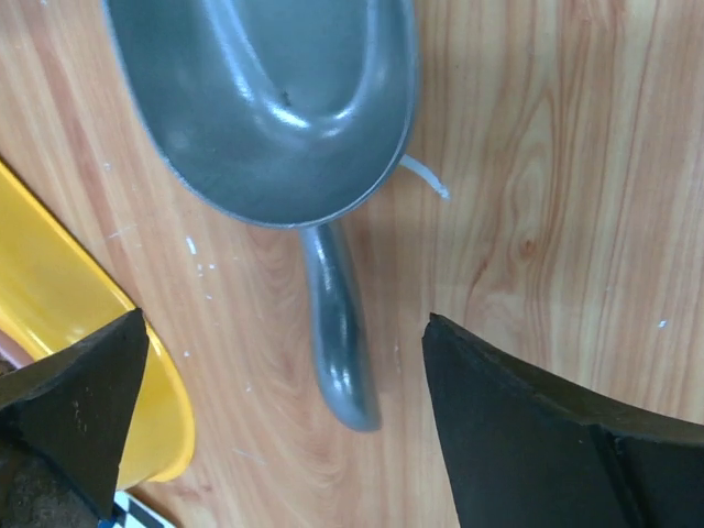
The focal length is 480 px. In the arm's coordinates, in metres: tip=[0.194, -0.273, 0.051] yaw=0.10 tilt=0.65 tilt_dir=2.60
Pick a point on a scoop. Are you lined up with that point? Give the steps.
Scoop: at (278, 99)
Where the gripper would land if lowered vertically: (320, 292)
Error right in the image ≈ -0.021 m
Error up in the image ≈ 0.061 m
Image right, in the arm's axes = (cos(yaw), sin(yaw)) = (cos(0.10), sin(0.10)) = (0.995, 0.100)
Image up, in the arm's axes = (-sin(yaw), cos(yaw)) = (-0.100, 0.995)
Move = error right × image right + error up × image up = -0.021 × (0.995, 0.100) + 0.061 × (-0.100, 0.995) = (-0.027, 0.059) m
Goal = tip + move = (0.194, -0.273) + (-0.027, 0.059) = (0.167, -0.214) m
Length of the move = √((-0.027)² + 0.059²) = 0.065 m
Lined up (within 0.02 m)? 0.065 ≥ 0.02, so no
